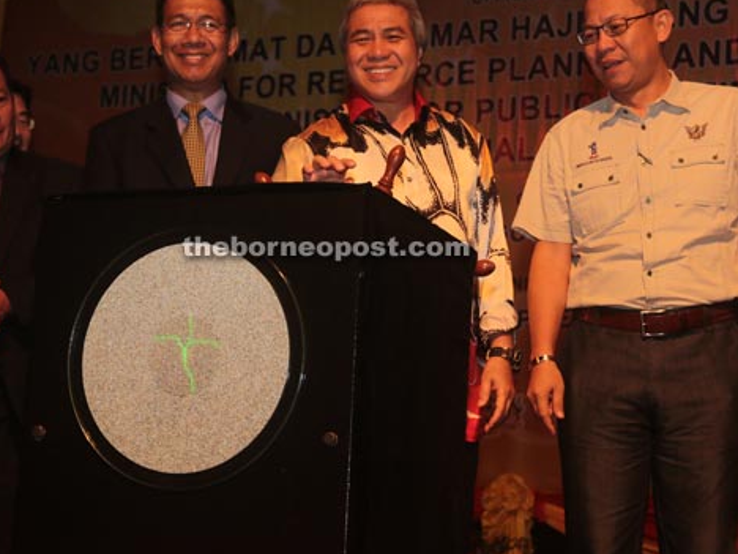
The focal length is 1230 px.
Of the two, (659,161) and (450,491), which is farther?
(659,161)

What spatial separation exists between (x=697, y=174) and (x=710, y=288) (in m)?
0.28

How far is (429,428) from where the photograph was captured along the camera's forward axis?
1.49 meters

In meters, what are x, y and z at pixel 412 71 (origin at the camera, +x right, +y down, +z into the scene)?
(0.10, -0.46, 2.74)

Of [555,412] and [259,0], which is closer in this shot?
[555,412]

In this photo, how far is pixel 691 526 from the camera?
2763mm

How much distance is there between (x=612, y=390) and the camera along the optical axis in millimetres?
2838

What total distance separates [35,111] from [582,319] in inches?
147

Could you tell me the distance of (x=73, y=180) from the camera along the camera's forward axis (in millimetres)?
3324

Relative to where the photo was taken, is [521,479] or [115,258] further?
[521,479]

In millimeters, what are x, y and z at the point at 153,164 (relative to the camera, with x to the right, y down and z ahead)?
(-454, -236, 2590)

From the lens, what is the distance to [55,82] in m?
5.92

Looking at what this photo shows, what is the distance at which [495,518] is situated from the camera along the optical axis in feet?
15.5

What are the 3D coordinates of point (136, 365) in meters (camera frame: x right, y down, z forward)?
(-0.24, 0.09, 1.25)

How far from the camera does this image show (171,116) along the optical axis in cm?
271

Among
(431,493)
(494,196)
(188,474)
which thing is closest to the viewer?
(188,474)

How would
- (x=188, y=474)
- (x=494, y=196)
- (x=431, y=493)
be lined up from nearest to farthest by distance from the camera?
(x=188, y=474) < (x=431, y=493) < (x=494, y=196)

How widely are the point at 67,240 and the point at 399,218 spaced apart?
0.37 m

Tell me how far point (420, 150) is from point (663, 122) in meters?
0.74

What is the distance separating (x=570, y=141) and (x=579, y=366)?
600mm

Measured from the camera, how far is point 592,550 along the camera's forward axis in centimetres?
280

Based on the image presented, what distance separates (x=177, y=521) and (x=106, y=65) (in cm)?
493

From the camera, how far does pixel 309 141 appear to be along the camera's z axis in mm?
2627
